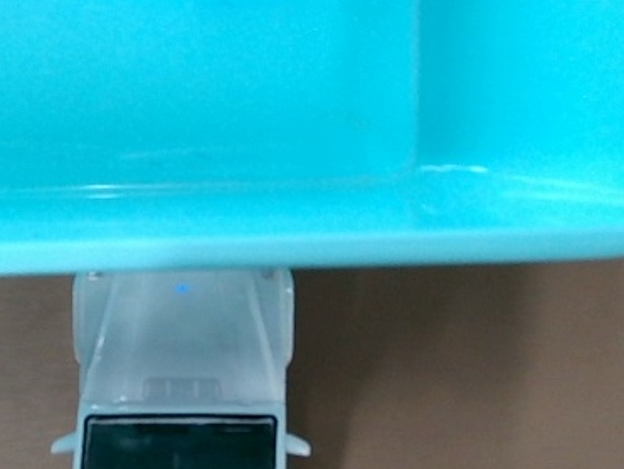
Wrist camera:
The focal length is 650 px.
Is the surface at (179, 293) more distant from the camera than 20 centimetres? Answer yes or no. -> No.
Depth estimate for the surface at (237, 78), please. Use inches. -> The depth is 7.0 inches.
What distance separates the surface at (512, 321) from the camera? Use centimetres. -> It's about 19.4 centimetres away.
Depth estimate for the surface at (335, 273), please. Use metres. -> 0.187 metres from the camera.
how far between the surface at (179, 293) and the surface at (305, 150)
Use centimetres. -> Roughly 5.9 centimetres in a straight line.
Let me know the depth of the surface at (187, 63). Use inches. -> Around 6.9 inches.
